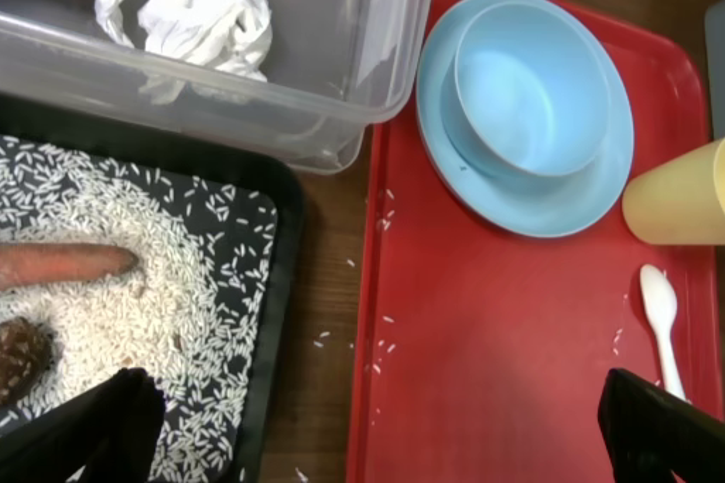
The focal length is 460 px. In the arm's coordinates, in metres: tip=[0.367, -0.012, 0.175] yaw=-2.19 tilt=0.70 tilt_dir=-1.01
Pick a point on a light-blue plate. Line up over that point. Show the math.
Light-blue plate: pixel (551, 206)
Going straight down, the gripper lands at: (285, 345)
Offset right in the picture ≈ 0.192 m
Offset up in the picture ≈ 0.096 m
Picture right, in the arm's axes = (cos(yaw), sin(yaw)) = (cos(-2.19), sin(-2.19)) = (-0.580, -0.814)
Picture up, in the arm's axes = (-sin(yaw), cos(yaw)) = (0.814, -0.580)
Move = offset right · picture right + offset up · picture up = 0.192 · (-0.580, -0.814) + 0.096 · (0.814, -0.580) = (-0.033, -0.212) m
New position = tip + move = (0.367, -0.012) + (-0.033, -0.212) = (0.334, -0.224) m
Length of the move = √((-0.033)² + (-0.212)²) = 0.215 m
Lined up already (within 0.02 m)? 0.215 ≥ 0.02, so no
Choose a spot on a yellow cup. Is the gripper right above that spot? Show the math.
Yellow cup: pixel (714, 199)
Going straight down, the gripper lands at: (285, 345)
Offset right in the picture ≈ 0.257 m
Offset up in the picture ≈ 0.090 m
Picture right, in the arm's axes = (cos(yaw), sin(yaw)) = (cos(-2.19), sin(-2.19)) = (-0.580, -0.814)
Picture up, in the arm's axes = (-sin(yaw), cos(yaw)) = (0.814, -0.580)
Move = offset right · picture right + offset up · picture up = 0.257 · (-0.580, -0.814) + 0.090 · (0.814, -0.580) = (-0.076, -0.261) m
New position = tip + move = (0.367, -0.012) + (-0.076, -0.261) = (0.291, -0.273) m
Length of the move = √((-0.076)² + (-0.261)²) = 0.272 m
Lined up (within 0.02 m)? 0.272 ≥ 0.02, so no
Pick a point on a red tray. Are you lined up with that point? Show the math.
Red tray: pixel (508, 305)
Going straight down, the gripper lands at: (285, 345)
Offset right in the picture ≈ 0.155 m
Offset up in the picture ≈ 0.024 m
Picture right, in the arm's axes = (cos(yaw), sin(yaw)) = (cos(-2.19), sin(-2.19)) = (-0.580, -0.814)
Picture up, in the arm's axes = (-sin(yaw), cos(yaw)) = (0.814, -0.580)
Move = offset right · picture right + offset up · picture up = 0.155 · (-0.580, -0.814) + 0.024 · (0.814, -0.580) = (-0.070, -0.140) m
New position = tip + move = (0.367, -0.012) + (-0.070, -0.140) = (0.297, -0.152) m
Length of the move = √((-0.070)² + (-0.140)²) = 0.157 m
Lined up (within 0.02 m)? 0.157 ≥ 0.02, so no
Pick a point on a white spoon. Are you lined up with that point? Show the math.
White spoon: pixel (660, 304)
Going straight down, the gripper lands at: (285, 345)
Offset right in the picture ≈ 0.289 m
Offset up in the picture ≈ 0.027 m
Picture right, in the arm's axes = (cos(yaw), sin(yaw)) = (cos(-2.19), sin(-2.19)) = (-0.580, -0.814)
Picture up, in the arm's axes = (-sin(yaw), cos(yaw)) = (0.814, -0.580)
Move = offset right · picture right + offset up · picture up = 0.289 · (-0.580, -0.814) + 0.027 · (0.814, -0.580) = (-0.146, -0.251) m
New position = tip + move = (0.367, -0.012) + (-0.146, -0.251) = (0.221, -0.263) m
Length of the move = √((-0.146)² + (-0.251)²) = 0.290 m
Lined up (within 0.02 m)? 0.290 ≥ 0.02, so no
